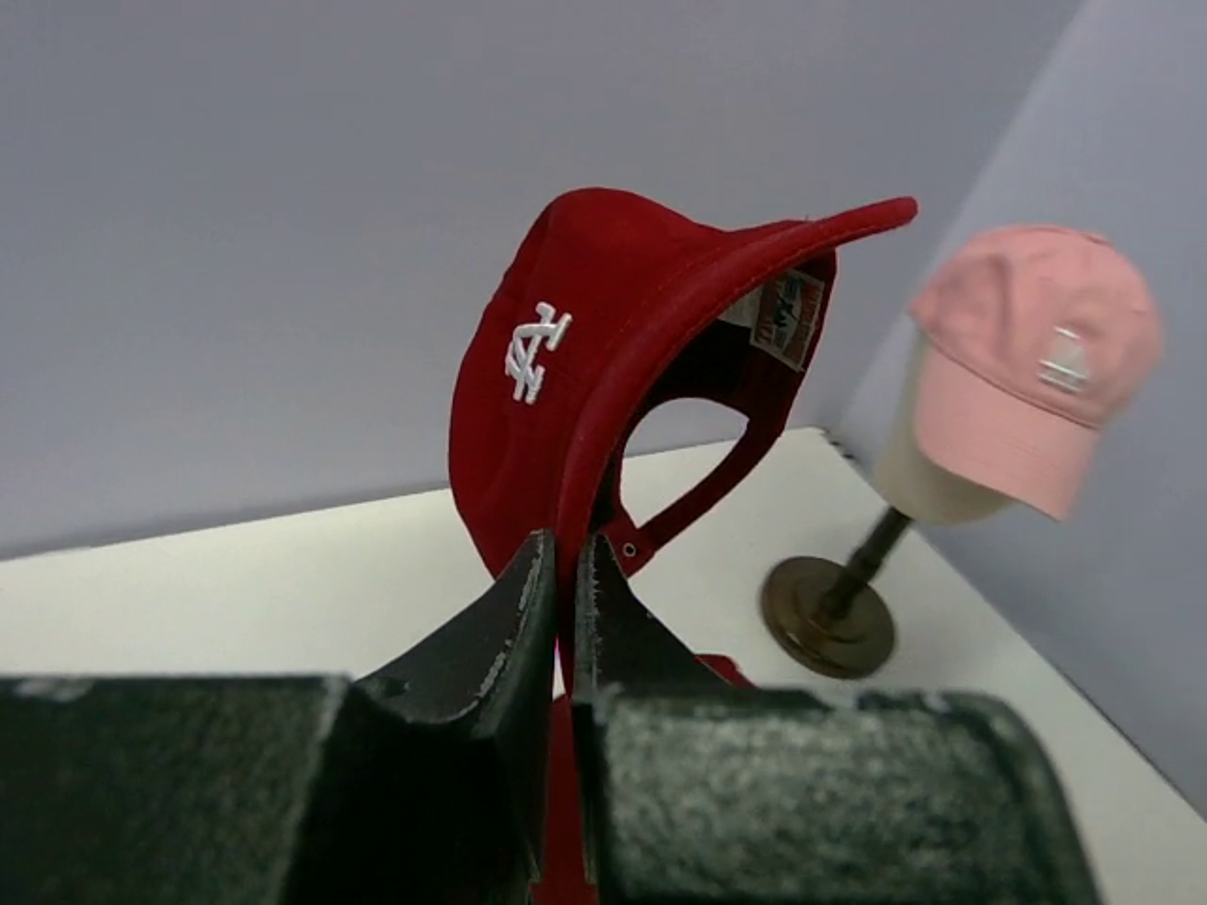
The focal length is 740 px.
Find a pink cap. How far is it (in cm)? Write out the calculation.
Position in the image: (1041, 321)
Opposite edges: (953, 472), (1092, 234)
Apparent size = √((1092 − 953)² + (472 − 234)²) = 276 px
Actual size ≈ 20.4 cm
Depth = focal length × actual size / apparent size = 740 × 20.4 / 276 = 54.7 cm
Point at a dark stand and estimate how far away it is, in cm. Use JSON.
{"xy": [826, 617], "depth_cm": 79.6}
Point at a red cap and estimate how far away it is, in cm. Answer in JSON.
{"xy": [630, 306], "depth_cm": 15.2}
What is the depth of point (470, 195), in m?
0.61
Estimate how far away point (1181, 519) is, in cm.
78.7
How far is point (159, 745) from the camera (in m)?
0.03
